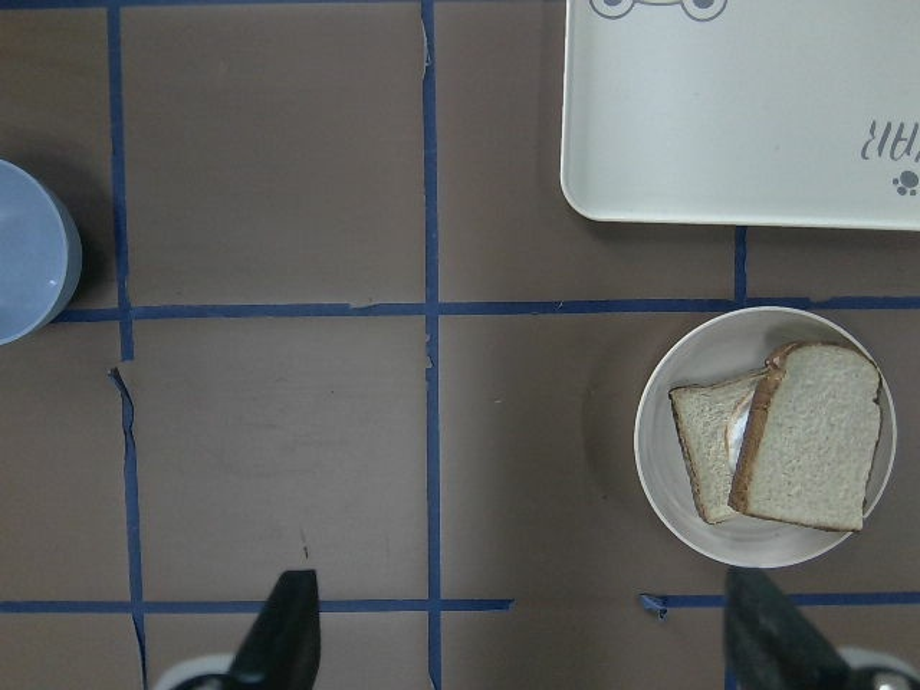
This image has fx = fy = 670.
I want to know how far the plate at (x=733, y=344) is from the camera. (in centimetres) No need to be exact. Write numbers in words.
fifty-one centimetres
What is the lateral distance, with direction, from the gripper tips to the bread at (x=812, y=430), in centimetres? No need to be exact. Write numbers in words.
twenty-three centimetres to the right
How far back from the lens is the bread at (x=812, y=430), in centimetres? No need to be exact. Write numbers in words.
forty-eight centimetres
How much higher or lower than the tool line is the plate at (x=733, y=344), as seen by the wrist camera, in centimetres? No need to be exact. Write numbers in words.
two centimetres up
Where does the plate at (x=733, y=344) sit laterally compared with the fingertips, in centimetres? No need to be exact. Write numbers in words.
nineteen centimetres to the right
